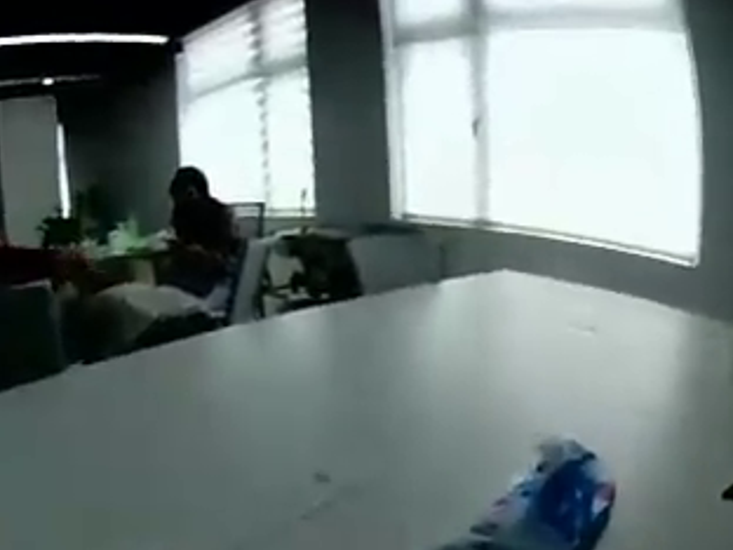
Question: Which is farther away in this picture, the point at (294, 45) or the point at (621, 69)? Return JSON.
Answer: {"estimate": "point at (294, 45)"}

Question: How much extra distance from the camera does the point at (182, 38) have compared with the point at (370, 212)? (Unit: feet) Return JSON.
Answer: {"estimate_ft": 4.3}

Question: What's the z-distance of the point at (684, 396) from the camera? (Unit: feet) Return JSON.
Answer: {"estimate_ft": 2.4}

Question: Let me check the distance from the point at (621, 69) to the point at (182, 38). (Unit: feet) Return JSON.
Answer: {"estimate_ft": 14.0}

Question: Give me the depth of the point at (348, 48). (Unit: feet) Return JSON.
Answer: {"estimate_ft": 10.6}

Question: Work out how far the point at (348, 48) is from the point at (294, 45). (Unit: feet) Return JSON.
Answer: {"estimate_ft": 2.1}

